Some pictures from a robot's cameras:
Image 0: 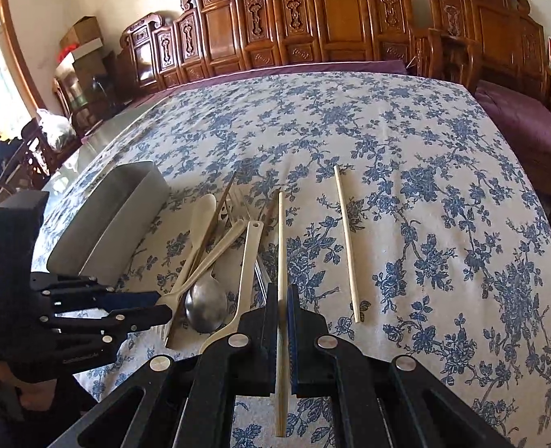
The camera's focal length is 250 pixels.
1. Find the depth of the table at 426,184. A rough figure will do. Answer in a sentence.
The depth of the table at 426,184 is 26 centimetres.
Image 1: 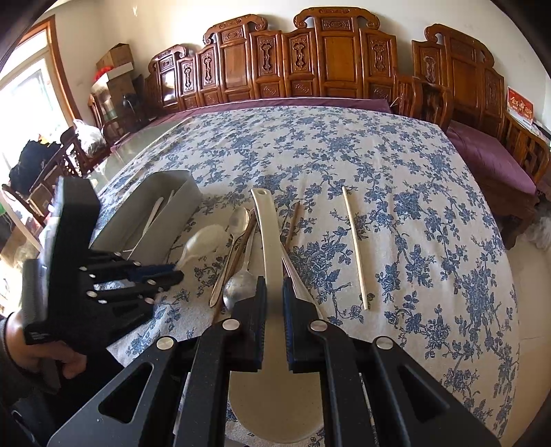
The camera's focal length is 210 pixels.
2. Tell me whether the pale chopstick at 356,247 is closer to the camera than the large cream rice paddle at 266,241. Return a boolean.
False
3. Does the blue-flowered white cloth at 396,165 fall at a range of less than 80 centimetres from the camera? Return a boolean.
True
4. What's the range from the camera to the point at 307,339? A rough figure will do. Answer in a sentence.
The scene depth at the point at 307,339 is 7 centimetres.
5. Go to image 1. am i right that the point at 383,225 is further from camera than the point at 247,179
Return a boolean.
False
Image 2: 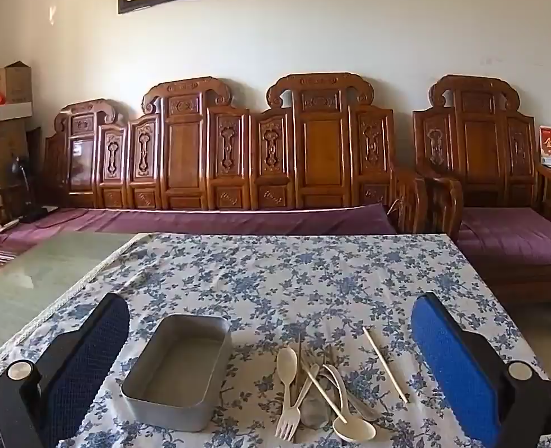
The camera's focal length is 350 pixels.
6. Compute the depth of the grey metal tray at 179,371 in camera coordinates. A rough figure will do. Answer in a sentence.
The distance between the lens and the grey metal tray at 179,371 is 51 centimetres.
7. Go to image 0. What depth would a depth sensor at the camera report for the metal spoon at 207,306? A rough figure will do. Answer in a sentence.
The camera is separated from the metal spoon at 207,306 by 21 centimetres.
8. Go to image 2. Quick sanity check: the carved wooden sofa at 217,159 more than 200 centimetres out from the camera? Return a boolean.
False
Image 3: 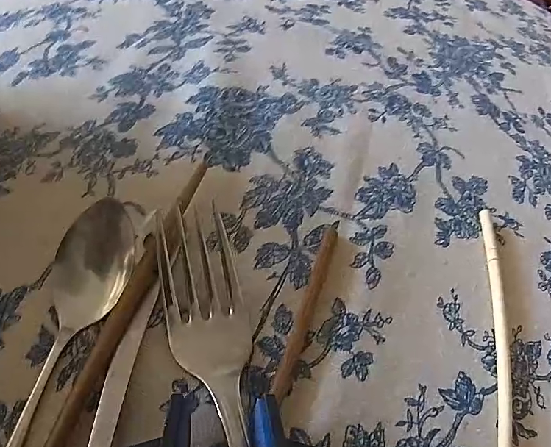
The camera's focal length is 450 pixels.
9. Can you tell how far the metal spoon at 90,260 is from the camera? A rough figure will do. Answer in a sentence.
The metal spoon at 90,260 sits 15 centimetres from the camera.
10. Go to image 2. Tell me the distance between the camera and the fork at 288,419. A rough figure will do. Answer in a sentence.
Measured from the camera, the fork at 288,419 is 40 centimetres away.
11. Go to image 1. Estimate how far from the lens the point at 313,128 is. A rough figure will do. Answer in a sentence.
The depth of the point at 313,128 is 49 centimetres.
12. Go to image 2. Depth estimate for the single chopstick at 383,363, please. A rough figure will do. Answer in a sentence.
The scene depth at the single chopstick at 383,363 is 50 centimetres.
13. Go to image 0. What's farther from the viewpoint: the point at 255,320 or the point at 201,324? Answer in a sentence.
Of the point at 255,320 and the point at 201,324, the camera is farther from the point at 201,324.
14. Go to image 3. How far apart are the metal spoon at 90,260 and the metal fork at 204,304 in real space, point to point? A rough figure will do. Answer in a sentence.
Measured point to point, the metal spoon at 90,260 and the metal fork at 204,304 are 4 centimetres apart.
